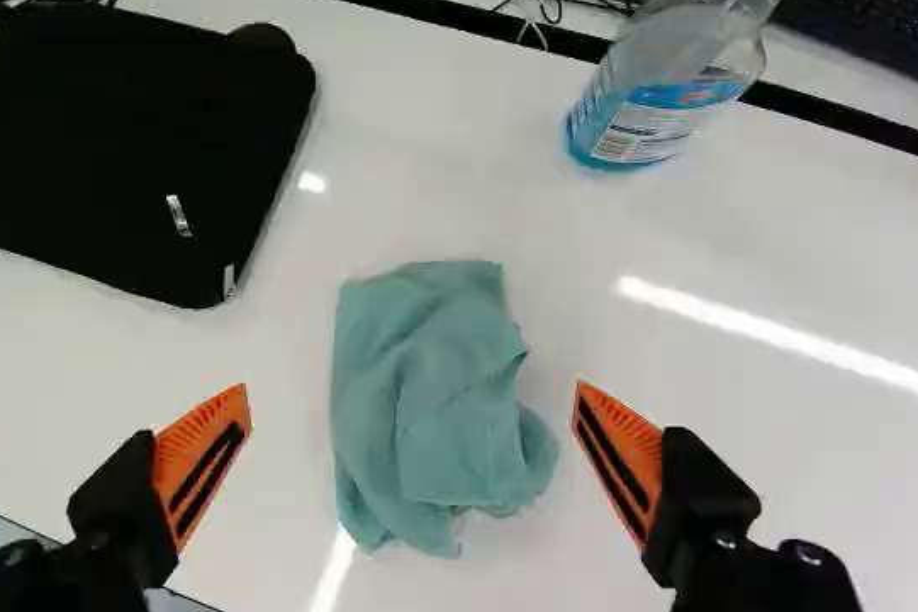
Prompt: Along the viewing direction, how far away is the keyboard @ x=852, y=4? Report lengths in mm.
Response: 387 mm

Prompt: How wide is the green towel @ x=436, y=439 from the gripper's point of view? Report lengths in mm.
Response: 145 mm

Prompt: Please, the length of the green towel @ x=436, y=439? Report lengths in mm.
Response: 234 mm

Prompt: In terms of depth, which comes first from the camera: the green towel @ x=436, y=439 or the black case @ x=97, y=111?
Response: The green towel

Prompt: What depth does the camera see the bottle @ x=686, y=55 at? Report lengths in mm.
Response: 264 mm

